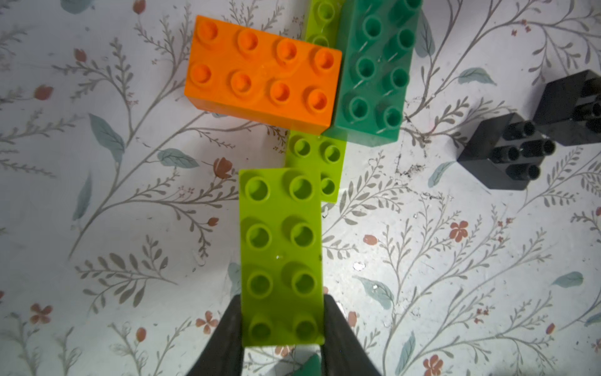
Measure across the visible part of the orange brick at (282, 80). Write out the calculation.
Real span ≈ 6.4 cm
Edges: (189, 60), (336, 92)
Span in the image = √((336 - 189)² + (92 - 60)²) = 150 px
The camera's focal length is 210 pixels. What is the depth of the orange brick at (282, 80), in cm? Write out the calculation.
Depth = focal length × real span / span in the image = 210 × 6.4 / 150 = 9.0 cm
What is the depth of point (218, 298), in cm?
12.6
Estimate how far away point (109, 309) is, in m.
0.121
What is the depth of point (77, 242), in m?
0.118
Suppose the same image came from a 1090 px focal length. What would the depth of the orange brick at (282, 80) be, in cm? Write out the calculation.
Depth = focal length × real span / span in the image = 1090 × 6.4 / 150 = 46.5 cm
